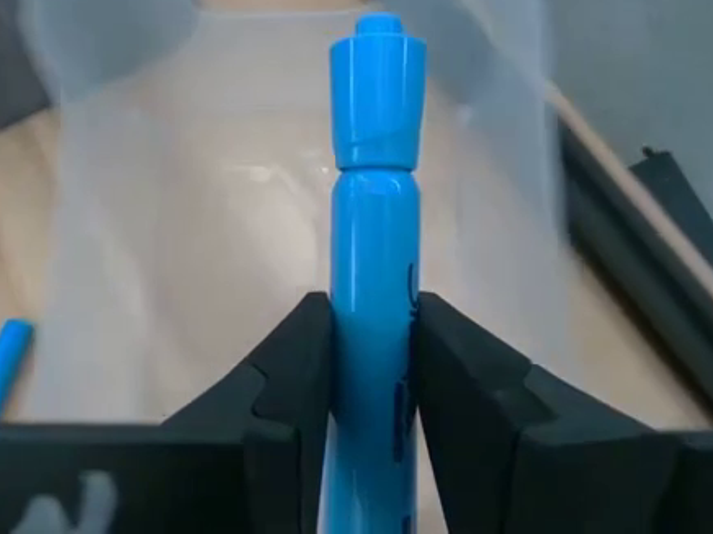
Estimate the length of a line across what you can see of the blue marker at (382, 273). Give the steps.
Physical span ≈ 1.6 cm
Opposite edges: (331, 273), (417, 274)
Apparent span = √((417 − 331)² + (274 − 273)²) = 86 px
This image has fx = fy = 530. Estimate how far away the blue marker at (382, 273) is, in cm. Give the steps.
Depth = focal length × physical span ÷ apparent span = 530 × 1.6 ÷ 86 = 9.9 cm
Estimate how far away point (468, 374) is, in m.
0.074
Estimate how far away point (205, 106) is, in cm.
22.7
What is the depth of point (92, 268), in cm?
21.5
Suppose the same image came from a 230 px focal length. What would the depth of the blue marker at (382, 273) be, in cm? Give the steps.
Depth = focal length × physical span ÷ apparent span = 230 × 1.6 ÷ 86 = 4.3 cm
